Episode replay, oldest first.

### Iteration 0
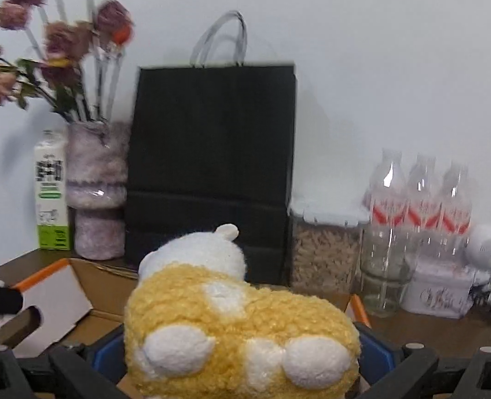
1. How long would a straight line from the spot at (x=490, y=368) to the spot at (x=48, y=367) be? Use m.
0.121
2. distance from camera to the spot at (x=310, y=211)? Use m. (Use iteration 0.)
0.464

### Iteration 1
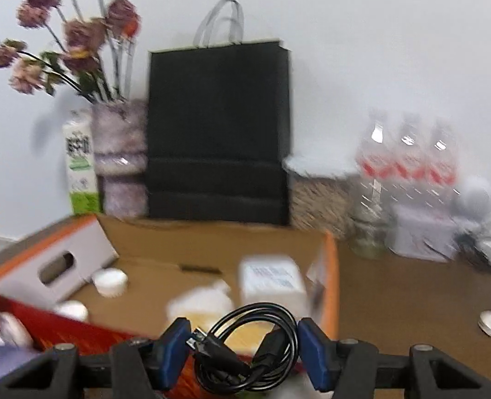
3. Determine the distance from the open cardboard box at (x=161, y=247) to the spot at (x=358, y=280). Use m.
0.268
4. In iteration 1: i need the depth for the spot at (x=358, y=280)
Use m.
0.424

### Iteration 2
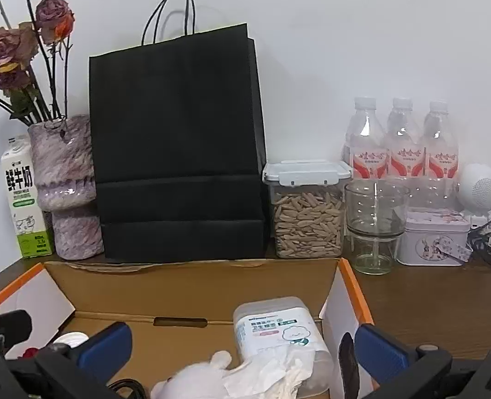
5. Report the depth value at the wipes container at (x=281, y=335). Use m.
0.239
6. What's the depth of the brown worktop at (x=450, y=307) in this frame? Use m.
0.316
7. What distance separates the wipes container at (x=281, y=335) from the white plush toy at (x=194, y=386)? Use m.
0.082
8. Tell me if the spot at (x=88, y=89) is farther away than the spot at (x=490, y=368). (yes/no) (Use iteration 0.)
Yes
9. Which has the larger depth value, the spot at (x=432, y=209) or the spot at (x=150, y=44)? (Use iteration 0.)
spot at (x=150, y=44)
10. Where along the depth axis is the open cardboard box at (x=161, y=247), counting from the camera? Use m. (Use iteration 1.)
0.457
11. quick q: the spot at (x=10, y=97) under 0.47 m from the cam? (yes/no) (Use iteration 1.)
No
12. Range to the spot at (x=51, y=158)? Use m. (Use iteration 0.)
0.566
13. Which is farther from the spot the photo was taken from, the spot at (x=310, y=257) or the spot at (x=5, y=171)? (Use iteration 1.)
spot at (x=5, y=171)
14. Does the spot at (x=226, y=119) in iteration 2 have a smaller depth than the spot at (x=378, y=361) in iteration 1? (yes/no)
No
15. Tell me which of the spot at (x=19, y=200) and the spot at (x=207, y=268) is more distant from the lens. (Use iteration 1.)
spot at (x=19, y=200)
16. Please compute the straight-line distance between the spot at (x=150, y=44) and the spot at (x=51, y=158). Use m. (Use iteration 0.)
0.284
